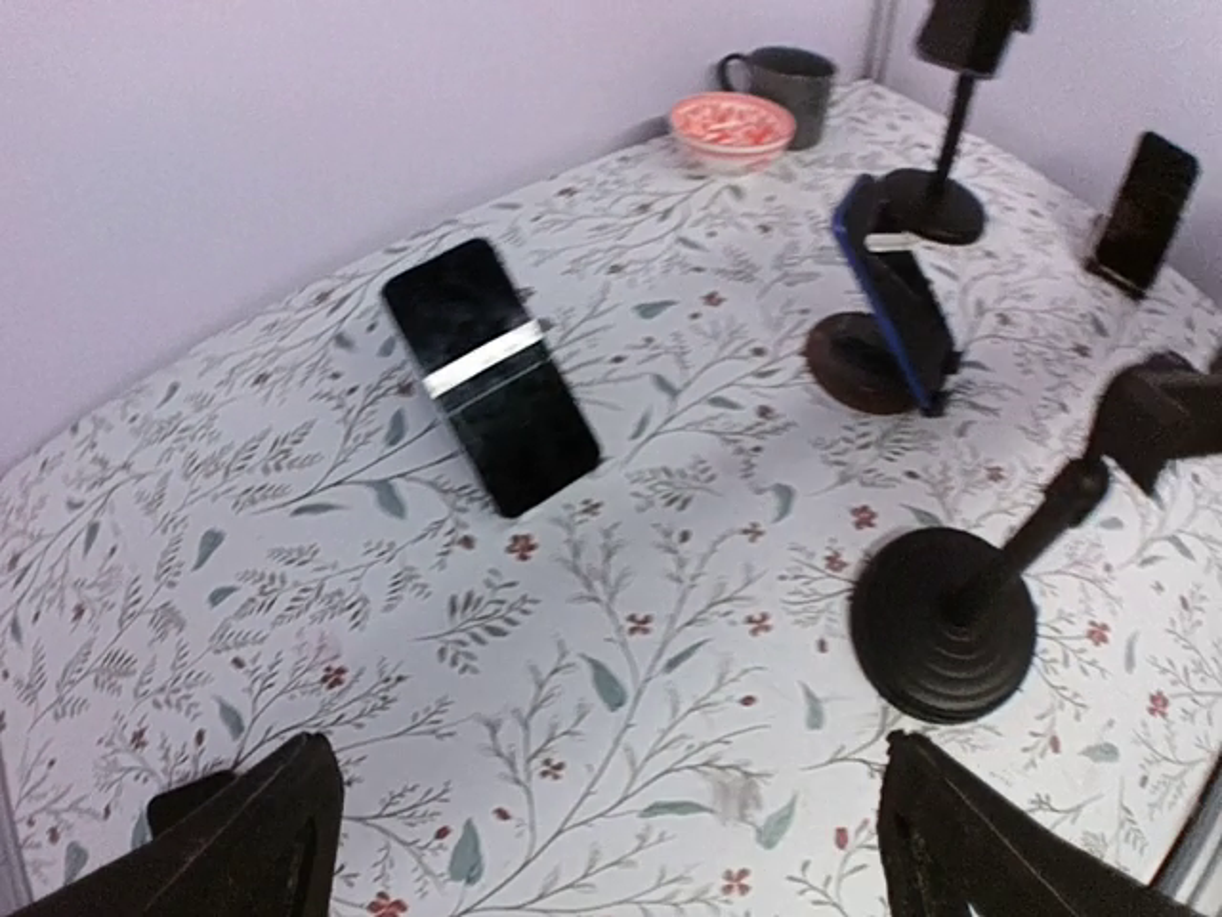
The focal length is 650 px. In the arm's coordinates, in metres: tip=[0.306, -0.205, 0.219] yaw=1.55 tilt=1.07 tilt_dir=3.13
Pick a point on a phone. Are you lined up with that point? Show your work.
Phone: at (489, 373)
Spot straight below the gripper: (618, 833)
Gap right in the image ≈ -0.066 m
Gap up in the image ≈ 0.221 m
Image right, in the arm's axes = (cos(yaw), sin(yaw)) = (cos(1.55), sin(1.55)) = (0.021, 1.000)
Image up, in the arm's axes = (-sin(yaw), cos(yaw)) = (-1.000, 0.021)
Move = gap right × image right + gap up × image up = -0.066 × (0.021, 1.000) + 0.221 × (-1.000, 0.021) = (-0.222, -0.061) m
Target = tip + move = (0.306, -0.205) + (-0.222, -0.061) = (0.084, -0.266) m
Length of the move = √((-0.222)² + (-0.061)²) = 0.230 m
Lined up (within 0.02 m)? 0.230 ≥ 0.02, so no
